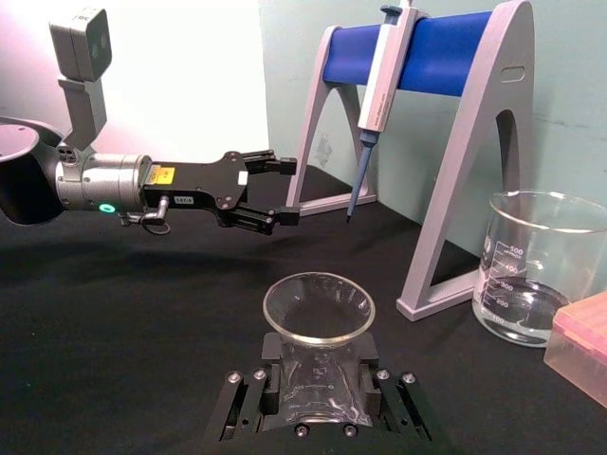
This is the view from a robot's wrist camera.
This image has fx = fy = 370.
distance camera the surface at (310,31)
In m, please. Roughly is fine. It's roughly 0.75 meters from the lens.
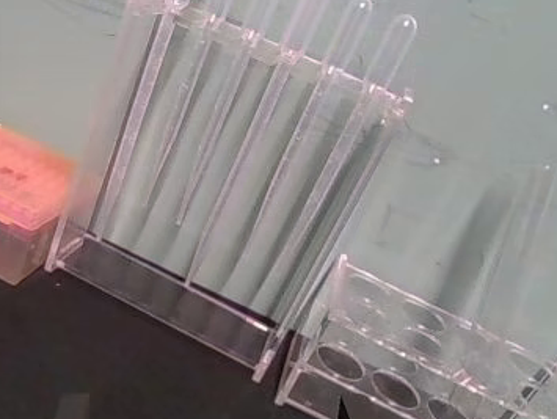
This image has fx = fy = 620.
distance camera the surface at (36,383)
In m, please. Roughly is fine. It's roughly 0.29 meters from the lens.
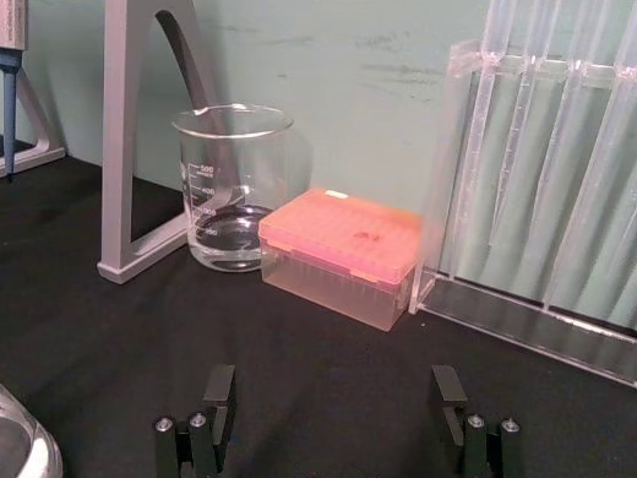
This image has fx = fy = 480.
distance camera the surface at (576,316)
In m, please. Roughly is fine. It's roughly 0.36 meters from the lens.
